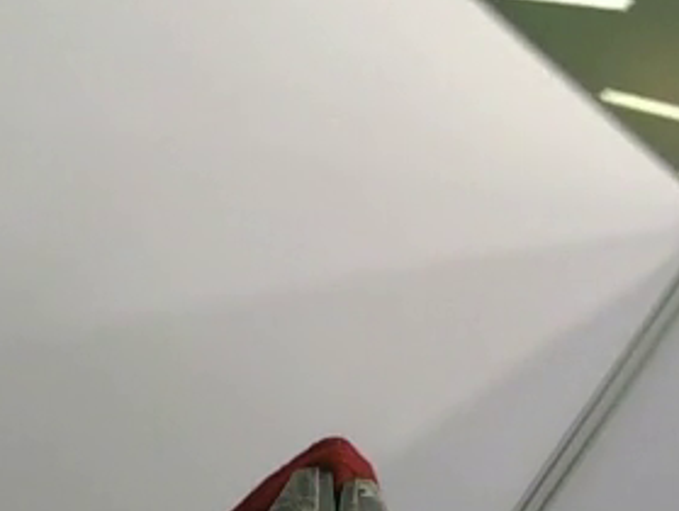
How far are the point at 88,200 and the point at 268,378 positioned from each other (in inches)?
11.38

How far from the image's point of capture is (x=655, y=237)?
1236 mm

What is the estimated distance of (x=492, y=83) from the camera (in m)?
1.08

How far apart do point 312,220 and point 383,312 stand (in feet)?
0.49

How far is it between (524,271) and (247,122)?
0.41 meters

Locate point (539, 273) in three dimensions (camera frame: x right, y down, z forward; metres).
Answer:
(0.248, 0.025, 1.185)

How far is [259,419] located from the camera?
3.591 feet

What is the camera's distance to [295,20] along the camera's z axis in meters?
0.97

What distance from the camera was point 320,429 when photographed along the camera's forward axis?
113.0cm

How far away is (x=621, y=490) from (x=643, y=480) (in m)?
0.03

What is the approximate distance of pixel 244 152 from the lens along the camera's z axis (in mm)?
992

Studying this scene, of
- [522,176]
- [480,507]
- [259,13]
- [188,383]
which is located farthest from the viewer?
[480,507]

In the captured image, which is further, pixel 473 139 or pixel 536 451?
pixel 536 451

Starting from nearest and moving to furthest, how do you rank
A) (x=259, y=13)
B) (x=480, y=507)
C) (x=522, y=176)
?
(x=259, y=13) < (x=522, y=176) < (x=480, y=507)

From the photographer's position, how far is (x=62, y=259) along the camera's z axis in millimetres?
950

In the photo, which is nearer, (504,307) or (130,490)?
(130,490)

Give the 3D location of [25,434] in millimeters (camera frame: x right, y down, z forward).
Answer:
(-331, 189, 988)

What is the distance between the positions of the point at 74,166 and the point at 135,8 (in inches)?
6.20

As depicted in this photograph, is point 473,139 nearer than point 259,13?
No

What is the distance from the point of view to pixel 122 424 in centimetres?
102.8

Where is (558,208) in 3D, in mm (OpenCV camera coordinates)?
(266, -55, 1167)

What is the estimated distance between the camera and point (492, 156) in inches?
43.64

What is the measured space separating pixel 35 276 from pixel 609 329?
0.73 meters
